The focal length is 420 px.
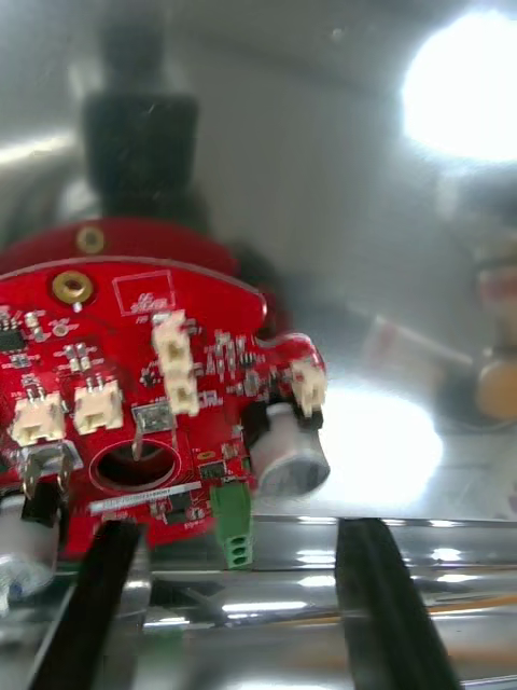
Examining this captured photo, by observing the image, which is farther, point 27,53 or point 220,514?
point 220,514

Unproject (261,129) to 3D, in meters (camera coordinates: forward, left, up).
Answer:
(0.082, -0.003, 0.040)

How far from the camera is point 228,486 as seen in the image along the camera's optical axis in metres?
0.110

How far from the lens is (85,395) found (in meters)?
0.079

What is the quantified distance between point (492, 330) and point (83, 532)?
0.124 meters

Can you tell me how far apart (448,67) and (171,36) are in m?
0.055

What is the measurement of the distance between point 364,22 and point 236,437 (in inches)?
3.46

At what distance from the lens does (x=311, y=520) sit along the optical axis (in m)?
0.139

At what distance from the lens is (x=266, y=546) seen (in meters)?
0.139

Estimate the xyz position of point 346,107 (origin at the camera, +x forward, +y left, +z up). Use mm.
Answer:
(84, -20, 45)

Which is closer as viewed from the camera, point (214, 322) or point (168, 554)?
point (214, 322)

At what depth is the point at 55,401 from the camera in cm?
8.0

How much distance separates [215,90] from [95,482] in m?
0.088

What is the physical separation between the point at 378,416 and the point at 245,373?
0.183 feet

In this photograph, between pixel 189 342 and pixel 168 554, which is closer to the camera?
pixel 189 342

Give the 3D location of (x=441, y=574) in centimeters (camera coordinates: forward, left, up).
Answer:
(16.9, -7.8, -9.7)

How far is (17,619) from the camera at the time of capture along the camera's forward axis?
123 millimetres

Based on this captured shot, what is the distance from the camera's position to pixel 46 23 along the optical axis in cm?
6.8

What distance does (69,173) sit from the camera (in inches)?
3.07

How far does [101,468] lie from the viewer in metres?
0.099

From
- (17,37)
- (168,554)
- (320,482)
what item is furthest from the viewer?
(168,554)

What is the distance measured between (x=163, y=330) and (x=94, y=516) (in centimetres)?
6.3

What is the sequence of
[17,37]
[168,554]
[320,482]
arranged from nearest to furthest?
[17,37] < [320,482] < [168,554]
